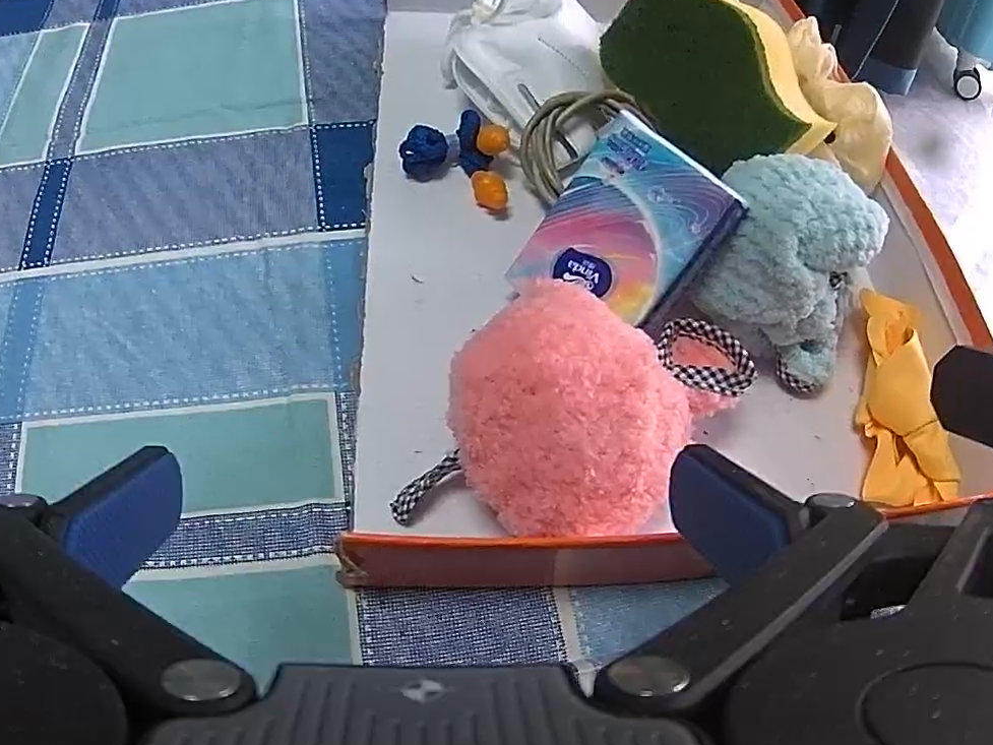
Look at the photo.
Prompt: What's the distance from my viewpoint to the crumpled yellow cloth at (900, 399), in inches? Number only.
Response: 9.0

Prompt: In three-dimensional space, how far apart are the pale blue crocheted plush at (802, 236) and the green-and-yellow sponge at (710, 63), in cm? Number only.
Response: 9.8

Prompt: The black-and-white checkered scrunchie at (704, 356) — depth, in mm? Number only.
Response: 228

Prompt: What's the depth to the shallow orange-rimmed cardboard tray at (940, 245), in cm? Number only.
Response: 25.9

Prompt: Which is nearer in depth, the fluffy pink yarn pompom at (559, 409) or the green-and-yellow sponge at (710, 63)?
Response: fluffy pink yarn pompom

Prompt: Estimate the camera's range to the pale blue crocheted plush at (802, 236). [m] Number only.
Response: 0.225

